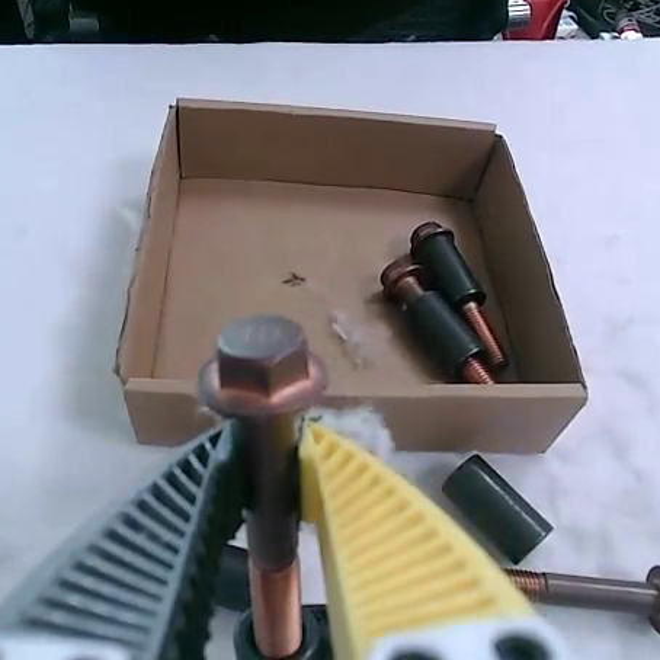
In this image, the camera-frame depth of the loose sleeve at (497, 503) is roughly 22 cm.
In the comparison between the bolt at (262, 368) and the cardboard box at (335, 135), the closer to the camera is the bolt.
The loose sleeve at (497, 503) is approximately 2 cm in width.
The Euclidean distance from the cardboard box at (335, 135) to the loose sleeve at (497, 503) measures 19 cm.
